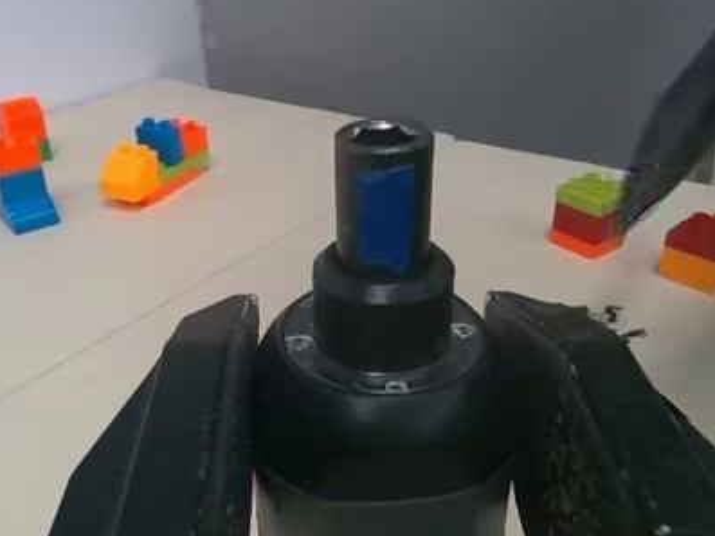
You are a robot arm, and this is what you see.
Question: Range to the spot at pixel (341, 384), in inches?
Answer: approximately 3.1 in

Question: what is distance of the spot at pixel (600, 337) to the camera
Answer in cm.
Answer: approximately 7.8 cm

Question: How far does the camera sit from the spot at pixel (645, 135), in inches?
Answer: approximately 8.7 in

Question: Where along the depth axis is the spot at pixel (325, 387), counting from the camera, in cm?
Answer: approximately 7.8 cm

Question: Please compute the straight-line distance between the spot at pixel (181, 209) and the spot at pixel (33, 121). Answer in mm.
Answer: approximately 172 mm

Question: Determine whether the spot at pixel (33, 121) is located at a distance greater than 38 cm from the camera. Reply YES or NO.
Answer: YES

